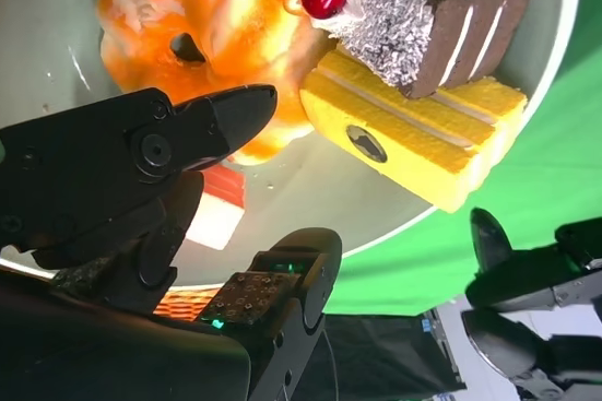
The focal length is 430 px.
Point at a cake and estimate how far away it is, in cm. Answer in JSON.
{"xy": [438, 143], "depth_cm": 12.7}
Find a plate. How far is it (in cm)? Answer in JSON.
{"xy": [1, 52], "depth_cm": 15.7}
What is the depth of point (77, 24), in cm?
16.7
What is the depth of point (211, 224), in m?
0.195
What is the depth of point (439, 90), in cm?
13.0
